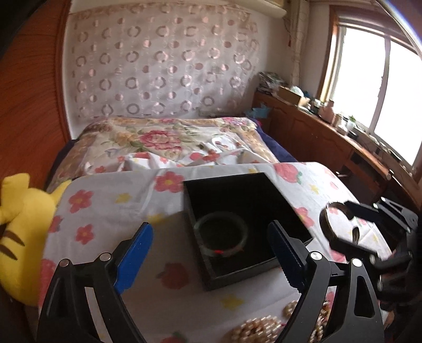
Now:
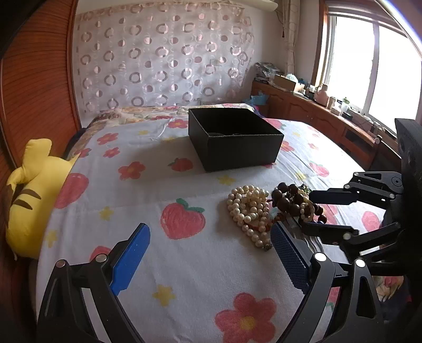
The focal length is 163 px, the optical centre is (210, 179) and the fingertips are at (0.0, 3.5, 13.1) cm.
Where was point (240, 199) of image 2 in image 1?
[246, 338]
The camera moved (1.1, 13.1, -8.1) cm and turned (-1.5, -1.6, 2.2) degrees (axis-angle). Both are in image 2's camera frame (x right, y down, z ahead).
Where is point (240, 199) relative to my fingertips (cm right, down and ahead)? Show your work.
Match in image 1: (246, 338)
Lens distortion: too large to triangulate
Depth by eye ≈ 18.5 cm
Right of the camera = (x - centre x) · depth / focal length = (240 - 210) · 18.5 / 163 = 3.4 cm
Down from the camera = (y - centre y) · depth / focal length = (199 - 179) · 18.5 / 163 = 2.3 cm
From the fingertips = (right, down, depth) - fingertips = (3.4, 2.3, 18.5) - (0.0, 3.5, 13.1) = (3.4, -1.2, 5.4) cm
If I closed now, would that point be between the fingertips? no
